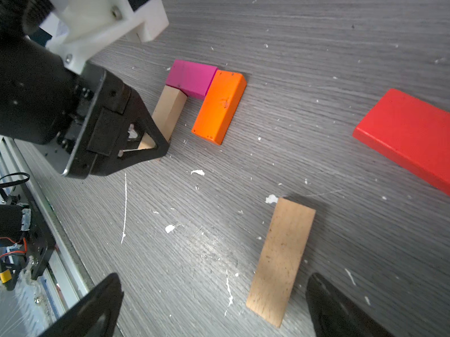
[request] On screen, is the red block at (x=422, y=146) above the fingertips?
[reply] yes
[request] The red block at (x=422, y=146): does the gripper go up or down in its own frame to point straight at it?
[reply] up
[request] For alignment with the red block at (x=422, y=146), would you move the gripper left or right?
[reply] right
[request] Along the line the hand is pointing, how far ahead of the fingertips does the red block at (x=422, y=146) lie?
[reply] ~1.5 inches
